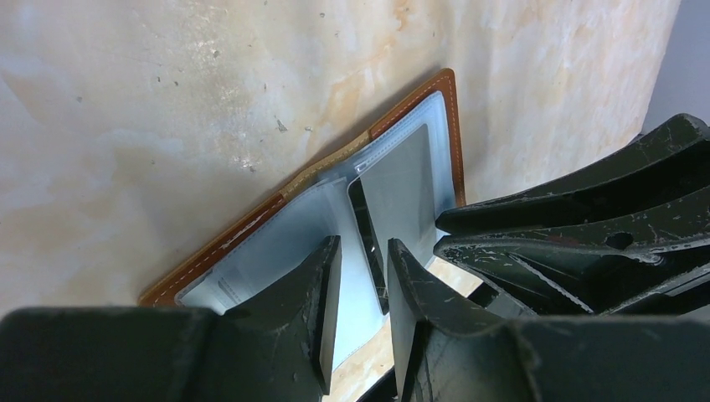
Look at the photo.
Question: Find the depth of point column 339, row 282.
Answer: 15.0 cm

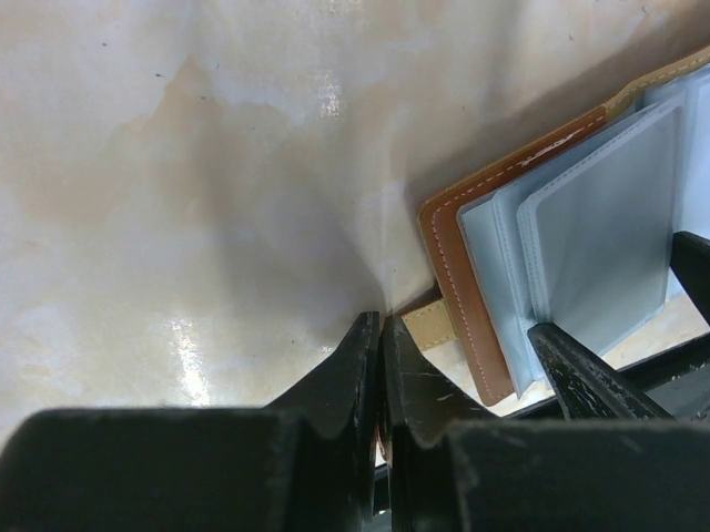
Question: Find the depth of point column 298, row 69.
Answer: 10.0 cm

